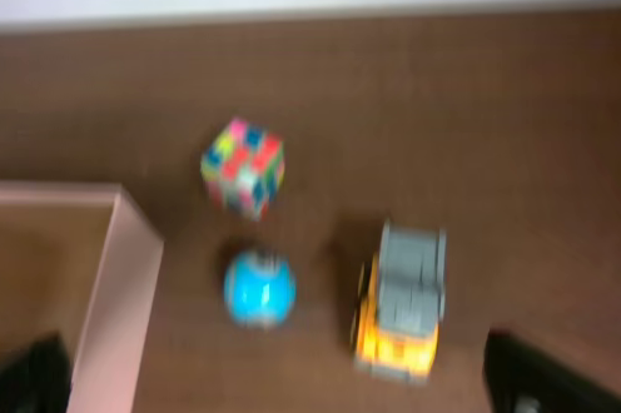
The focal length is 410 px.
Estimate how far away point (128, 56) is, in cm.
50.5
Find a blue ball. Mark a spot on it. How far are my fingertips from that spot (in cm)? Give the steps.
Where the fingertips would meet: at (264, 354), depth ≈ 9.5 cm
Blue ball: at (259, 279), depth ≈ 31.0 cm
Ahead = object depth - fingertip depth = 31.0 - 9.5 = 21.5 cm
Right of the fingertips ≈ -0.4 cm
Down from the fingertips ≈ 2.2 cm
Straight-line distance = √(ahead² + right² + down²) = √(21.5² + (-0.4)² + 2.2²) = 21.6 cm
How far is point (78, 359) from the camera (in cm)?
24.9
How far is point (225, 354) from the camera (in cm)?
34.3
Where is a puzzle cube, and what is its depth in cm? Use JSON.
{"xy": [242, 167], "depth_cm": 35.5}
